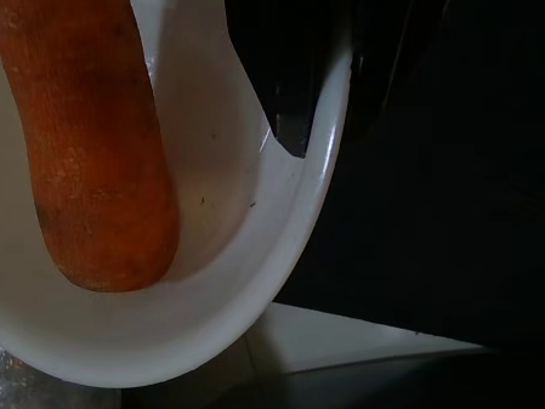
In terms of distance to the camera, which is greater: point [217, 208] or the long orange carrot @ [84, 94]?
Options: the long orange carrot @ [84, 94] | point [217, 208]
point [217, 208]
Under 22 centimeters from the camera, the round white bowl @ [193, 325]?
Options: No | Yes
Yes
Point [317, 199] nearer to the lens than point [136, 74]?
Options: No | Yes
Yes
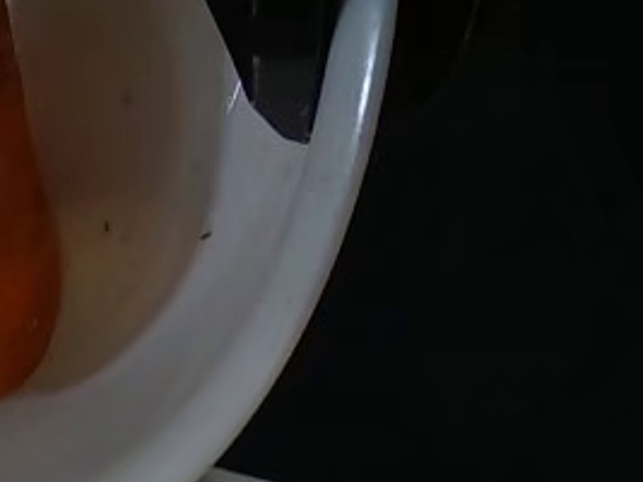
In terms of distance to the camera, which is greater: point [177, 145] or point [328, 56]?
Options: point [177, 145] | point [328, 56]
point [177, 145]
Under 30 centimeters from the camera, point [111, 280]?
Options: Yes | No
Yes
Point [244, 348] nearer to the lens than point [169, 343]?
Options: No | Yes
Yes
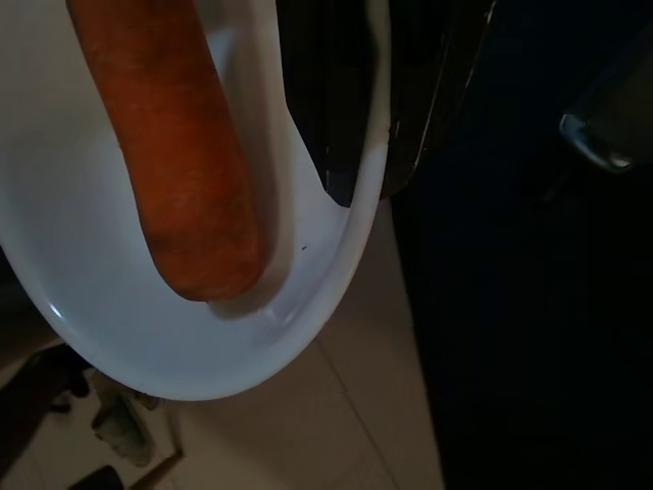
In terms of distance to the camera, which is greater: the carrot @ [172, 154] or point [22, 183]?
Options: point [22, 183] | the carrot @ [172, 154]
point [22, 183]
Under 10 centimeters from the camera, point [30, 190]?
Options: Yes | No
No
